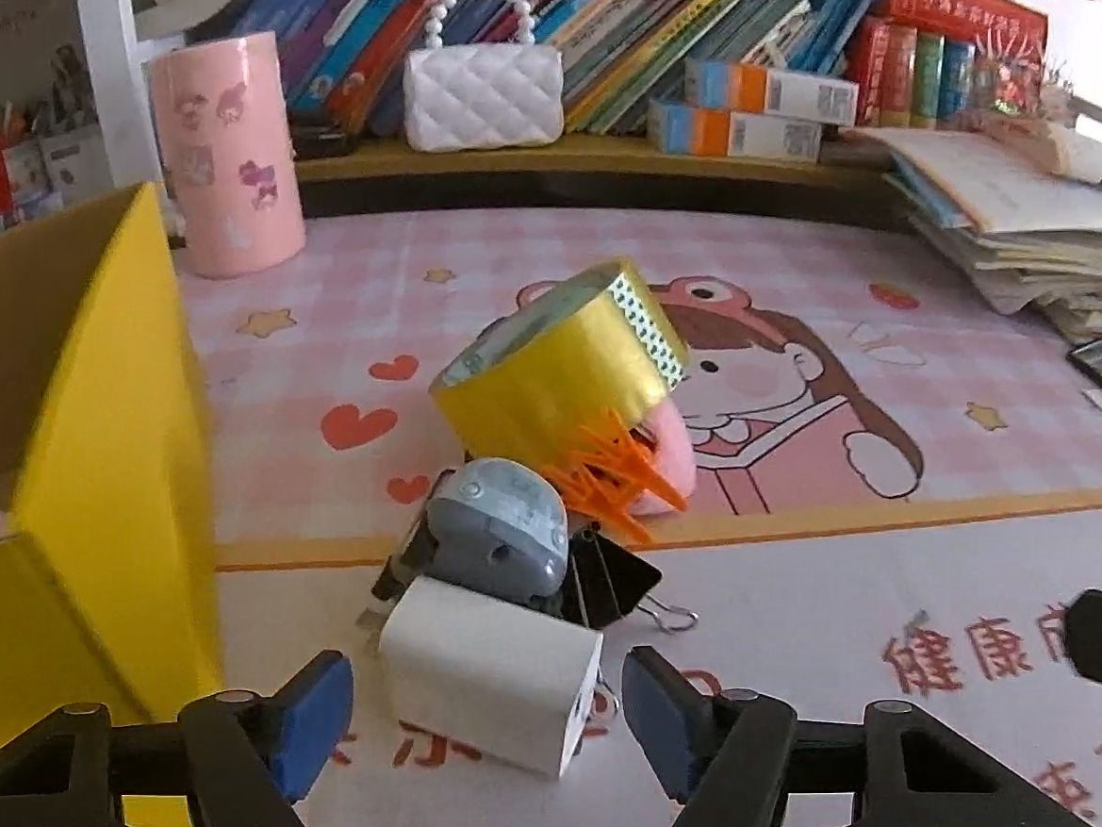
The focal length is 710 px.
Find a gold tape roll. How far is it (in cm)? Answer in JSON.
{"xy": [591, 351], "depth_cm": 21.7}
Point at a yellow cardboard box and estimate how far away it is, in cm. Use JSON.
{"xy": [36, 368], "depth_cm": 26.1}
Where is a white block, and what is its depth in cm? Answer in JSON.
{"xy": [491, 674], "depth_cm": 16.3}
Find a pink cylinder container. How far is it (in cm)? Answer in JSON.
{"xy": [219, 100], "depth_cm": 35.9}
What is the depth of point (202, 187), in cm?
39.4
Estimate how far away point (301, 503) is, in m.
0.267
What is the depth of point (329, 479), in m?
0.277
